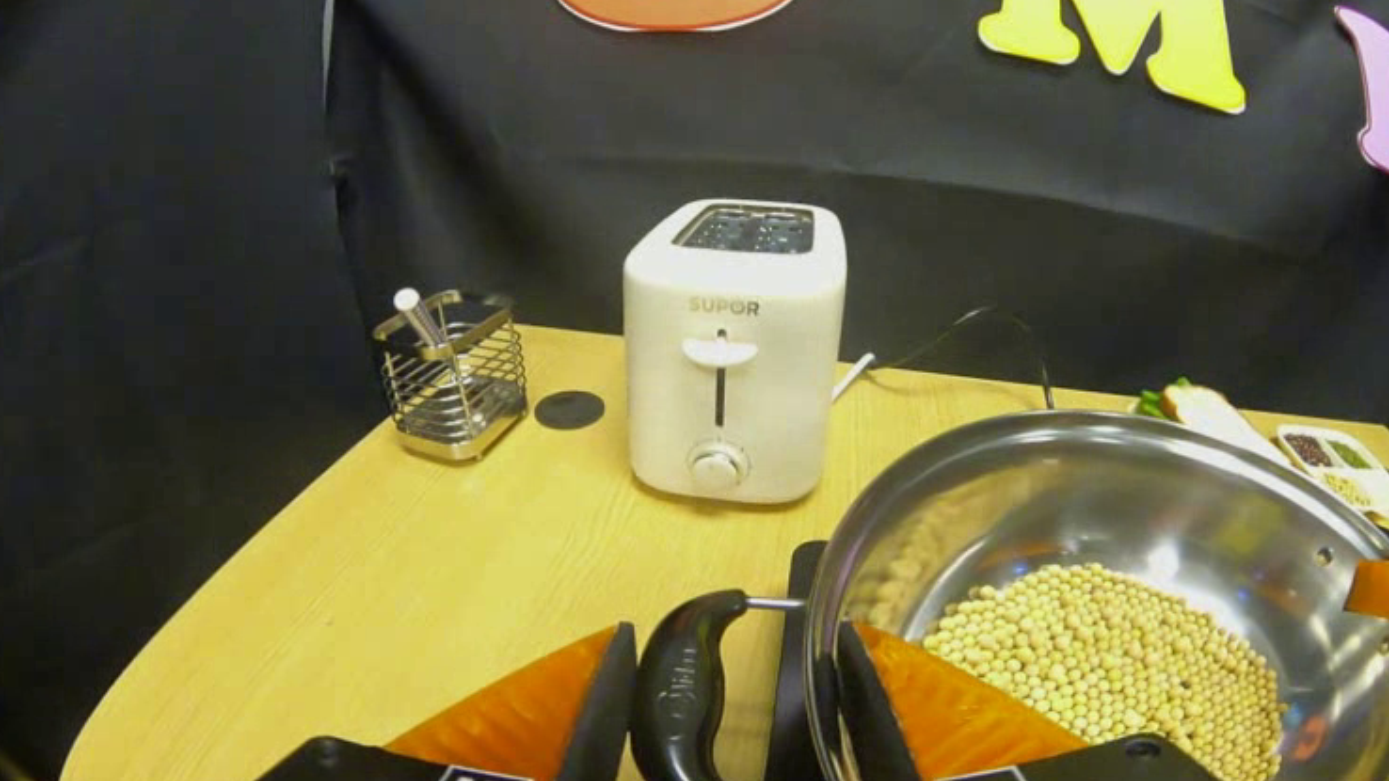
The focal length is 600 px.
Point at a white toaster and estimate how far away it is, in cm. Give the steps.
Pixel: (734, 273)
Edges: (625, 343), (836, 357)
Apparent size = √((836 − 625)² + (357 − 343)²) = 211 px
True size ≈ 11.1 cm
Distance from the camera = focal length × true size ÷ apparent size = 600 × 11.1 ÷ 211 = 31.6 cm
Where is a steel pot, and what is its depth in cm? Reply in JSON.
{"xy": [1028, 490], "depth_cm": 24.1}
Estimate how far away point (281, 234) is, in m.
0.48
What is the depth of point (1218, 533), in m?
0.22
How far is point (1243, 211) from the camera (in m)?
0.49
